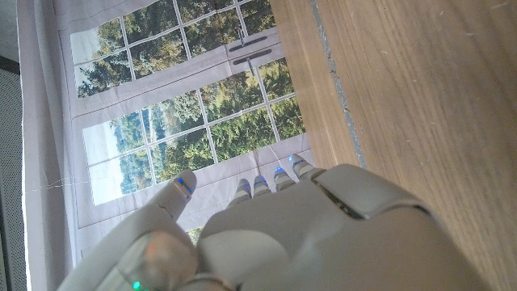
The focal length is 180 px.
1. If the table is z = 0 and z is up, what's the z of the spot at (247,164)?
Around 7.5 inches.
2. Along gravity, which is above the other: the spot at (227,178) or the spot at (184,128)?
The spot at (184,128).
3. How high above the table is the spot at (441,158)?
Around 0.0 inches.
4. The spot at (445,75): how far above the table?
Around 0.0 inches.
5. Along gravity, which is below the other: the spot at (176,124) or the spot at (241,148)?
The spot at (241,148).
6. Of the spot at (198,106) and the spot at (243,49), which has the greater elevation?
The spot at (198,106).
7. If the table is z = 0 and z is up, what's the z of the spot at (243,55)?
Around 4.9 inches.
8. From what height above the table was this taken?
Around 5.4 inches.
